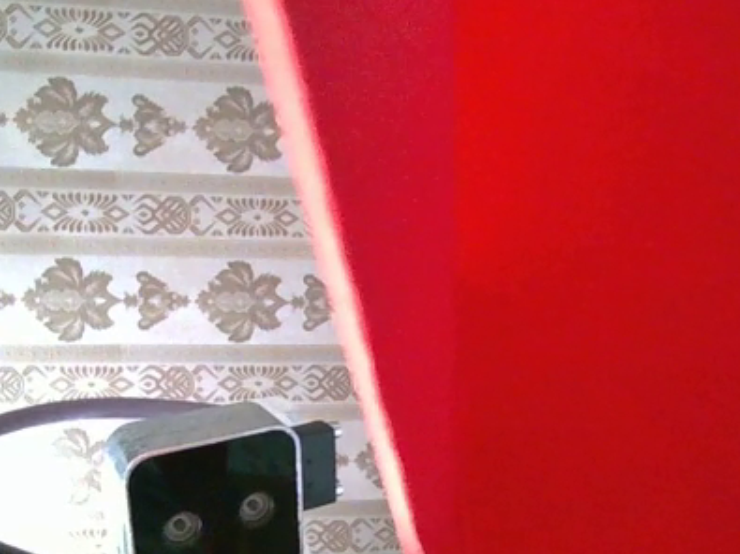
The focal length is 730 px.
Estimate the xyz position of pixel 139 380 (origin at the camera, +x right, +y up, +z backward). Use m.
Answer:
(-0.192, -0.088, -0.628)

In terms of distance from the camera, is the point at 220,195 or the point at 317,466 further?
the point at 220,195

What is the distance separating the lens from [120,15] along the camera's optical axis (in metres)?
0.612

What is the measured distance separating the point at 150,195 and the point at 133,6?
0.483 feet

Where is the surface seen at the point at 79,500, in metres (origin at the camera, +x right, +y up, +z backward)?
(-0.237, -0.184, -0.609)

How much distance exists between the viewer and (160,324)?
627 mm

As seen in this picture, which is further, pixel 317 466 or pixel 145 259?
pixel 145 259

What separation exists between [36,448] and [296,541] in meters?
0.486

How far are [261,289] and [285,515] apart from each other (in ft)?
1.478

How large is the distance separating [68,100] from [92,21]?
64mm

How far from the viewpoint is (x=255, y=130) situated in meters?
0.624

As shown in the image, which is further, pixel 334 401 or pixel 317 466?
pixel 334 401

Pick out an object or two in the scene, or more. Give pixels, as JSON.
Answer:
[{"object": "paper", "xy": [682, 264]}]

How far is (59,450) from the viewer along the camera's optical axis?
0.607 metres

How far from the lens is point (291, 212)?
2.068ft

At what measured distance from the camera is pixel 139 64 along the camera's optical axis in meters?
0.615

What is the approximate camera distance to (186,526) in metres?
0.180

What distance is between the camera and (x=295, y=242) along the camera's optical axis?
632 mm
